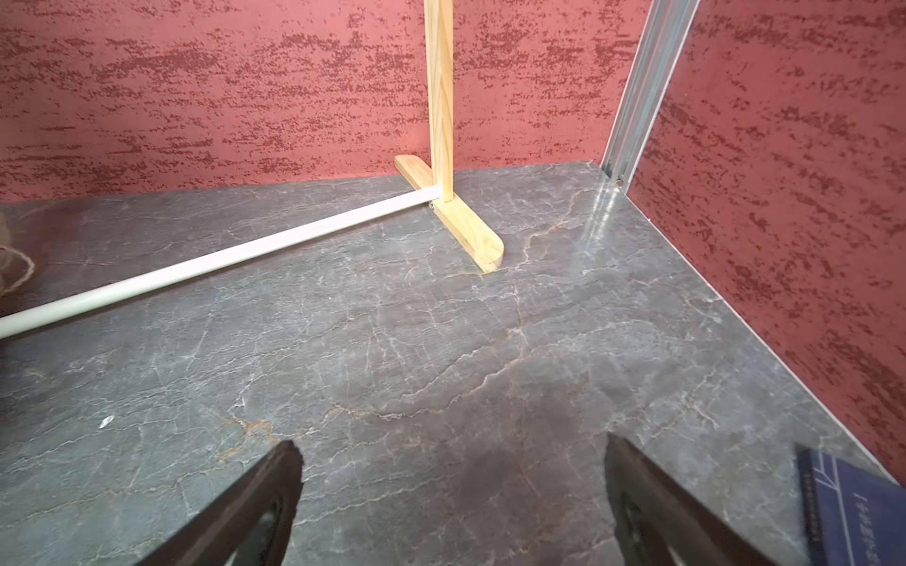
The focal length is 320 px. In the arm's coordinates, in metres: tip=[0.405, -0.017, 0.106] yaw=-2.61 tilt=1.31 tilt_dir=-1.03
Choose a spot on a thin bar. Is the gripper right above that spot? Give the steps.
Thin bar: at (130, 287)
Spot straight below the gripper: (455, 539)
Gap right in the picture ≈ -0.256 m
Gap up in the picture ≈ 0.142 m
Picture right, in the arm's axes = (cos(yaw), sin(yaw)) = (cos(-2.61), sin(-2.61)) = (-0.862, -0.507)
Picture up, in the arm's axes = (-sin(yaw), cos(yaw)) = (0.507, -0.862)
Move = gap right · picture right + gap up · picture up = -0.256 · (-0.862, -0.507) + 0.142 · (0.507, -0.862) = (0.293, 0.007) m
Target = tip + move = (0.405, -0.017) + (0.293, 0.007) = (0.698, -0.010) m
Distance to move = √(0.293² + 0.007²) = 0.293 m
Lined up (within 0.02 m)? 0.293 ≥ 0.02, so no
